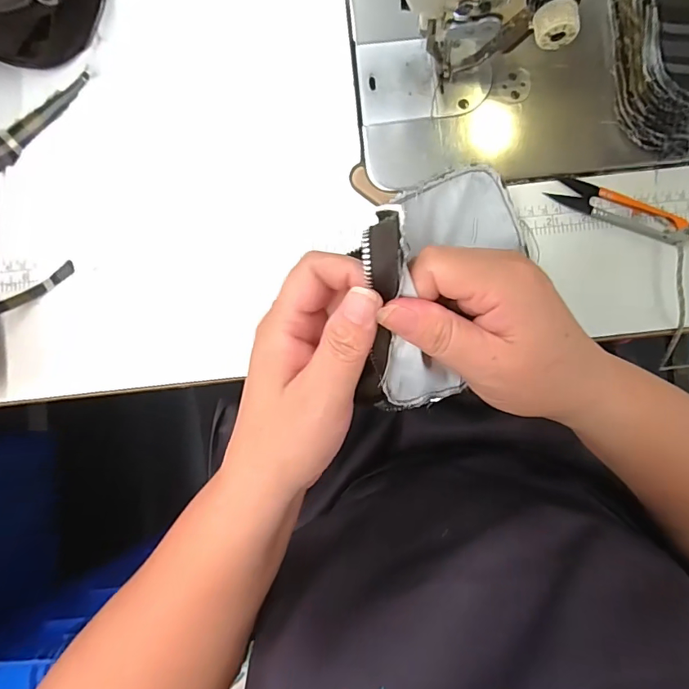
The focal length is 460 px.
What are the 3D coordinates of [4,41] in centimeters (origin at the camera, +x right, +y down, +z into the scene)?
(-24.0, -22.0, 36.3)

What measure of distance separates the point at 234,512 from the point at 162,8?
1.281 ft

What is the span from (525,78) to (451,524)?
0.325m

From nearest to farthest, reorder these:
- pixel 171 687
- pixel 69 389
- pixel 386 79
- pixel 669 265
pixel 171 687, pixel 669 265, pixel 386 79, pixel 69 389

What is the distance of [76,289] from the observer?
365 millimetres

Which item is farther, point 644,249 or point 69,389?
point 69,389

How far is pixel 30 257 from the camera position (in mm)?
370

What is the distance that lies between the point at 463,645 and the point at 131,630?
0.174 meters

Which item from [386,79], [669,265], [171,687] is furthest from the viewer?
[386,79]

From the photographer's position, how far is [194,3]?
38.7 cm

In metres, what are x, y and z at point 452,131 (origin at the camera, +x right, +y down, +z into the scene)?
(0.082, -0.158, 0.329)

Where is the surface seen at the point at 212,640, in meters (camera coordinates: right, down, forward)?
(-0.068, 0.158, 0.262)

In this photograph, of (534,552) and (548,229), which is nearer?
(534,552)

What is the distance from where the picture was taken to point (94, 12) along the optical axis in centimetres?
37.3

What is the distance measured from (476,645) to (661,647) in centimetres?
7.8

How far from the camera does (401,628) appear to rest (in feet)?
0.759

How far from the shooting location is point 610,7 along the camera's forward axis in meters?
0.307

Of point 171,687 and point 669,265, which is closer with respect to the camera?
point 171,687

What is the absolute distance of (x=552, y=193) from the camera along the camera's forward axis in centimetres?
31.5

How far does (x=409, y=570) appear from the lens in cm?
26.8

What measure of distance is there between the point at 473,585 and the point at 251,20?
45.6 cm

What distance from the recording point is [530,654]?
7.50 inches

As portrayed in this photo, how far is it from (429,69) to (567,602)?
354 mm
